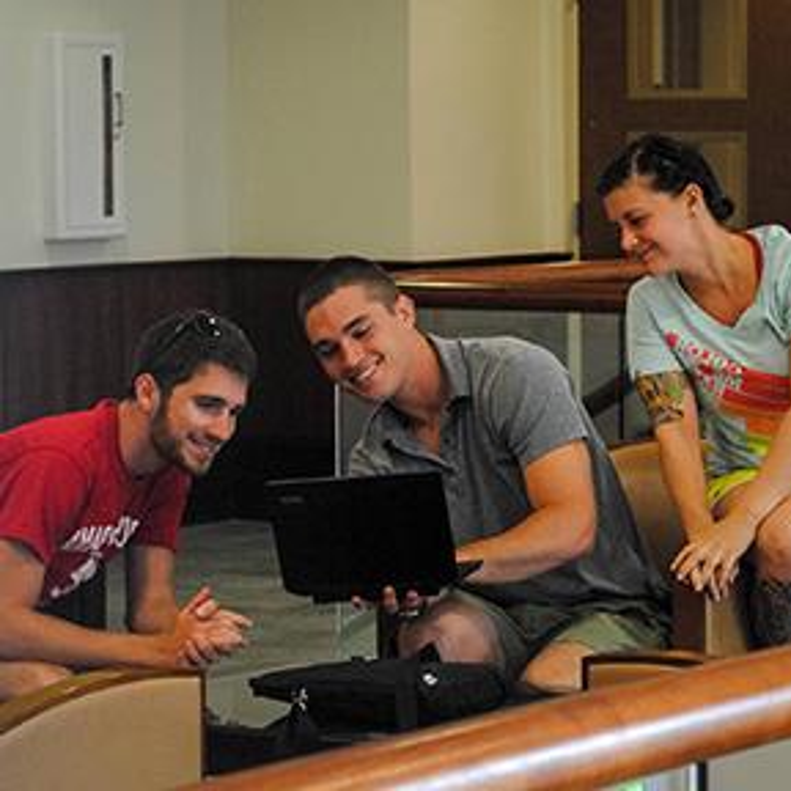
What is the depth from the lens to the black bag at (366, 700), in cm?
455.1
